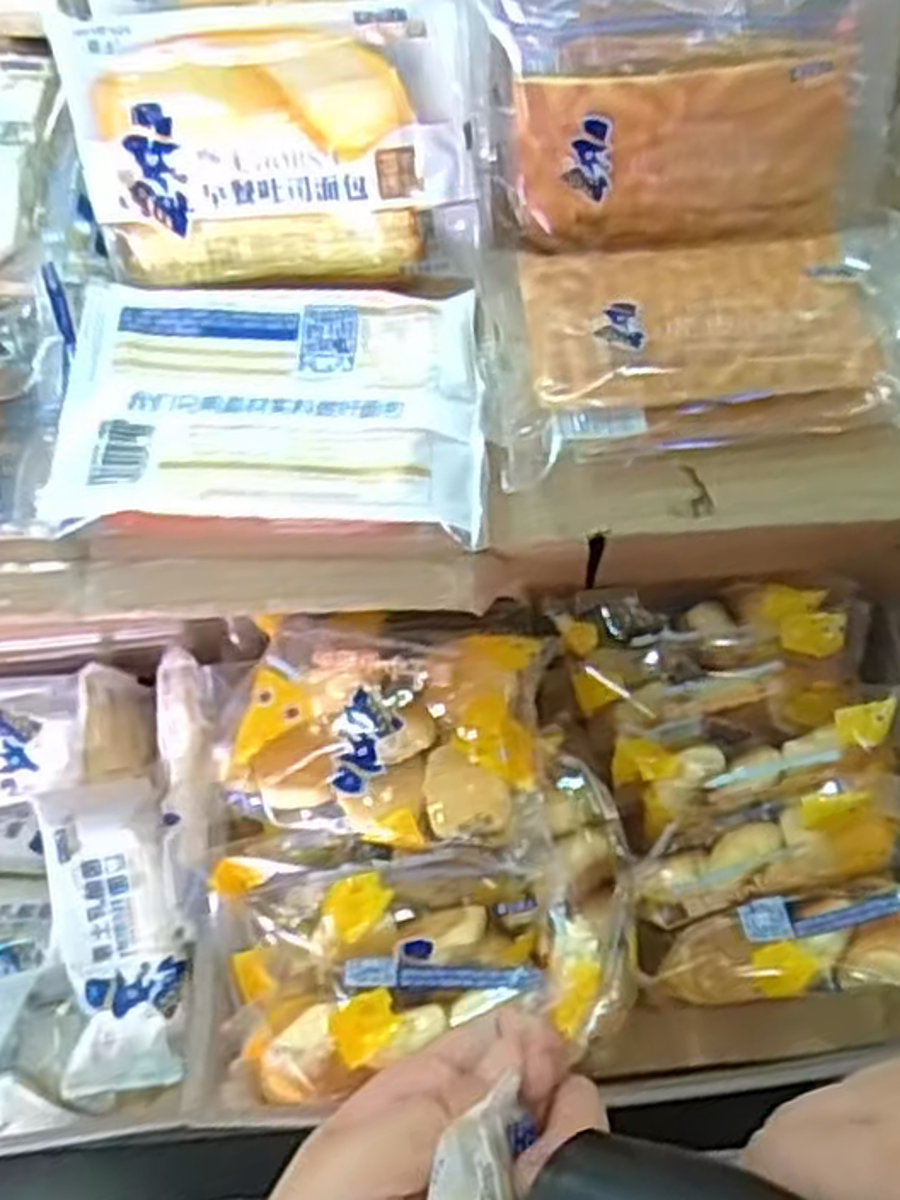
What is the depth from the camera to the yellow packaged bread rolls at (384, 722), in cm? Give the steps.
Opposite edges: (227, 740), (541, 738)
True size across the view ≈ 12.5 cm
Size in pixels = √((541 − 227)² + (740 − 738)²) = 314 px
Focal length ≈ 1100 px
Depth = focal length × true size ÷ size in pixels = 1100 × 12.5 ÷ 314 = 43.8 cm
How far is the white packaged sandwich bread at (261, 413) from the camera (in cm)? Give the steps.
Opposite edges: (61, 405), (483, 424)
True size across the view ≈ 14.7 cm
Size in pixels = √((483 − 61)² + (424 − 405)²) = 422 px
Depth = focal length × true size ÷ size in pixels = 1100 × 14.7 ÷ 422 = 38.3 cm
